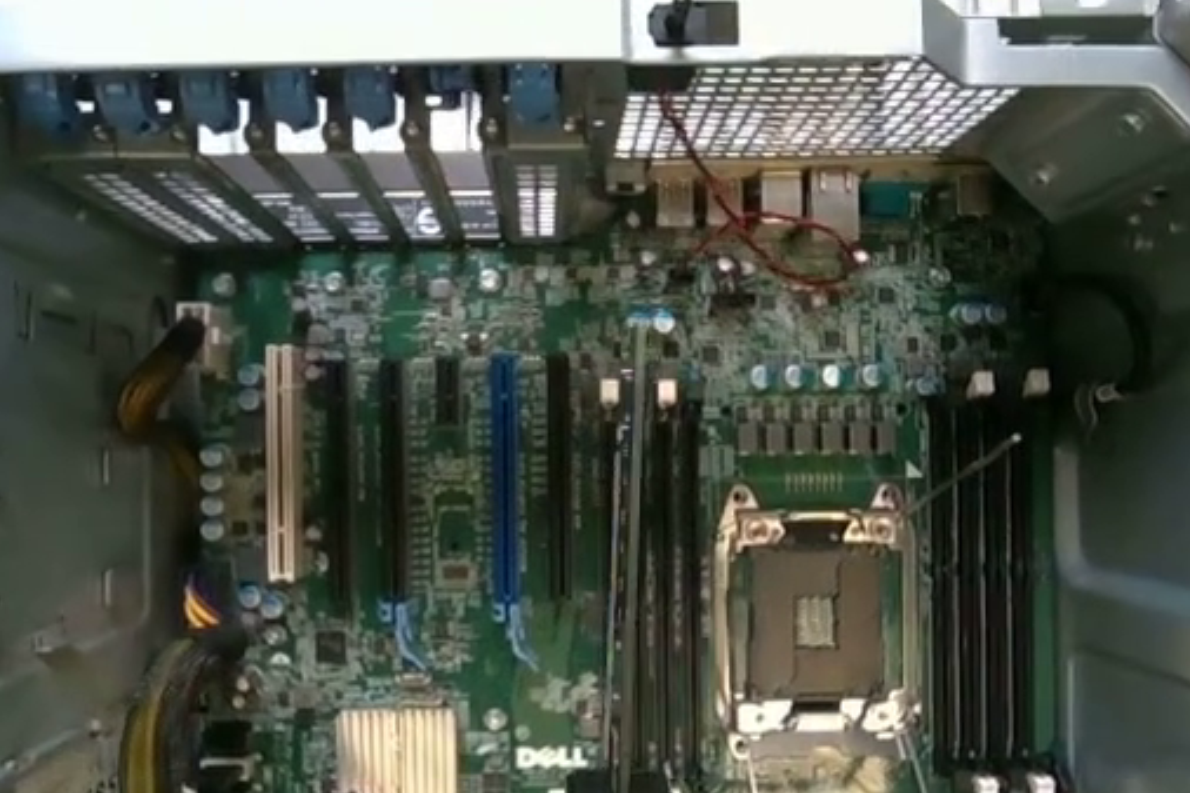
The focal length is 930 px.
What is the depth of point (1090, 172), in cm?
26.4
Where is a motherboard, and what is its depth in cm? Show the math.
Position in the image: (622, 497)
Endpoints: (233, 581), (1046, 548)
Size in the image = √((1046 - 233)² + (581 - 548)²) = 814 px
Physical size ≈ 30.8 cm
Depth = focal length · physical size / size in the image = 930 · 30.8 / 814 = 35.2 cm
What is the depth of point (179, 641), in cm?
27.7
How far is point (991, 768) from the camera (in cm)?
33.7
